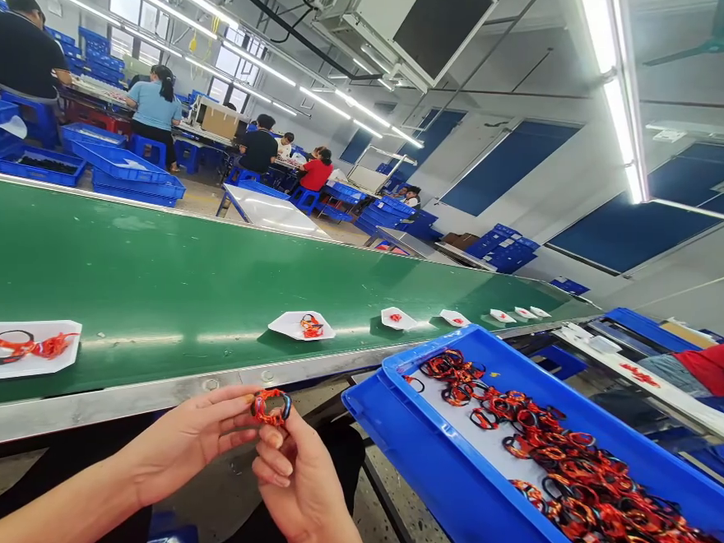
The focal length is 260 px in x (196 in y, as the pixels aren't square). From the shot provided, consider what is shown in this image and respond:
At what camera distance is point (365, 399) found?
364 millimetres

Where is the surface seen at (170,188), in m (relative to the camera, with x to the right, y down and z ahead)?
(-1.667, -0.976, 1.932)

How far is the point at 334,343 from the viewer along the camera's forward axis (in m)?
0.500

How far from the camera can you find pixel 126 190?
165.2cm

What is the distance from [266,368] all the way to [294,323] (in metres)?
0.130

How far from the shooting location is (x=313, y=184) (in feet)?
12.551

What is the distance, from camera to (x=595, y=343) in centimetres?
169.6

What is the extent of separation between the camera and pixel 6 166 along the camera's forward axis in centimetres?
130.9

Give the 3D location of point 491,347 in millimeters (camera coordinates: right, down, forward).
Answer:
(268, 224, 656)

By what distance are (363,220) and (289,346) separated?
15.866 ft

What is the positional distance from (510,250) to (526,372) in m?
8.003

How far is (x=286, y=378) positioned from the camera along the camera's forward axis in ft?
1.154

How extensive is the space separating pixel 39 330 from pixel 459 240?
8.402 metres

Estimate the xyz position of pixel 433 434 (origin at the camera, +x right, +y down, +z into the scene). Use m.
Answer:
(0.072, 0.234, 0.300)

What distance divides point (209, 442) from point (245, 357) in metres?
0.145

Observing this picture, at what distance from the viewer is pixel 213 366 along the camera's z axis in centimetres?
30.1

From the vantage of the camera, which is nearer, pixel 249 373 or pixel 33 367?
pixel 33 367

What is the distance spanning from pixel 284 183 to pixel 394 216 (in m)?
2.183

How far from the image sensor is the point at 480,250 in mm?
7899
